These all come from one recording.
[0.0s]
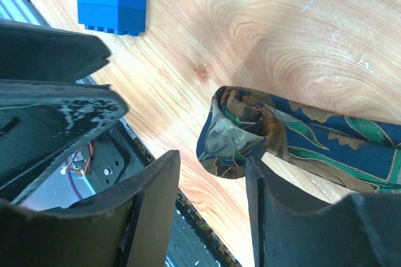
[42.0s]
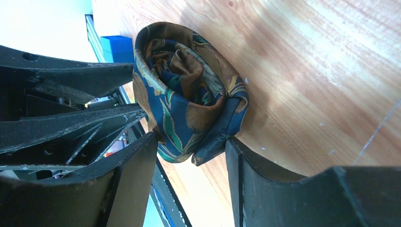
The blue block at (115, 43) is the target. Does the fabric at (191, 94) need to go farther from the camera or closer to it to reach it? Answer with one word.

farther

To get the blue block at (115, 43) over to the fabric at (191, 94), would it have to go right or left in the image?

right

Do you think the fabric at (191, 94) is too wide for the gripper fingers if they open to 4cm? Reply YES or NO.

YES

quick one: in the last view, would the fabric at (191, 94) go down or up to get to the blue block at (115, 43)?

up

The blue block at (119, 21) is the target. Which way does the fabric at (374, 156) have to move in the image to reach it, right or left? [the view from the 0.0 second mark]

left

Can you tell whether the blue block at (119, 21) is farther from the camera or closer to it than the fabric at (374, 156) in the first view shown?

farther

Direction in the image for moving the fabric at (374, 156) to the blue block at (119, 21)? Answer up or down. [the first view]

up

